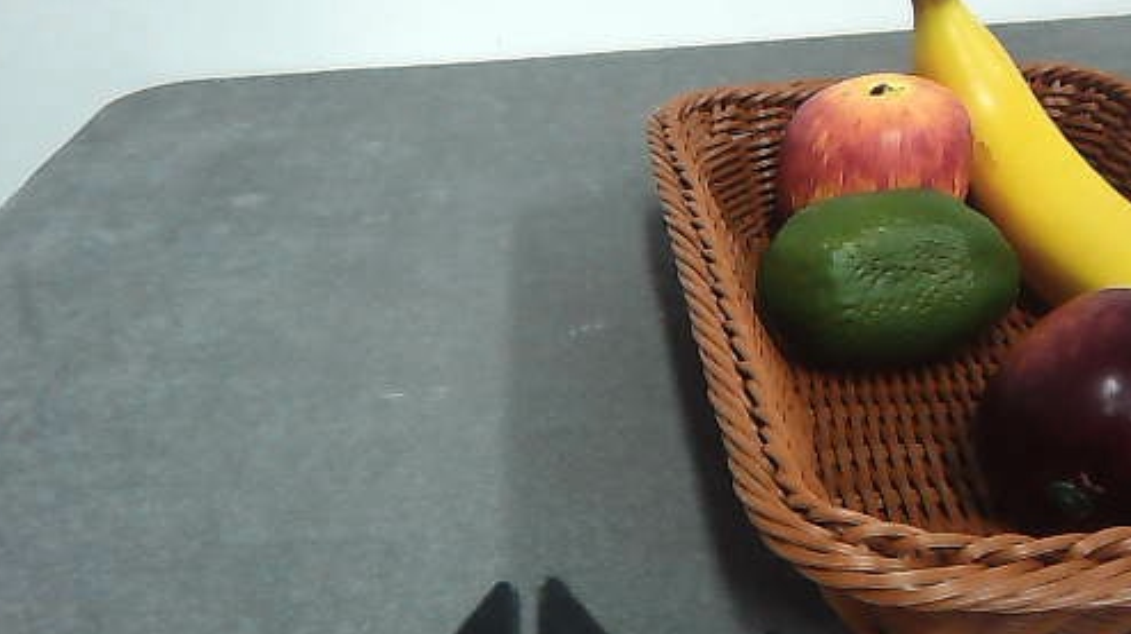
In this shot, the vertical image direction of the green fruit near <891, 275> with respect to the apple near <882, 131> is down.
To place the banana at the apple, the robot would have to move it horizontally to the left in the image.
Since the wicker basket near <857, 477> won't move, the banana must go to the left in the image to meet it.
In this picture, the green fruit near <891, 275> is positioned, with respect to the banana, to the left.
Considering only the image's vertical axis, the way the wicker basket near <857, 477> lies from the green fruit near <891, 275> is down.
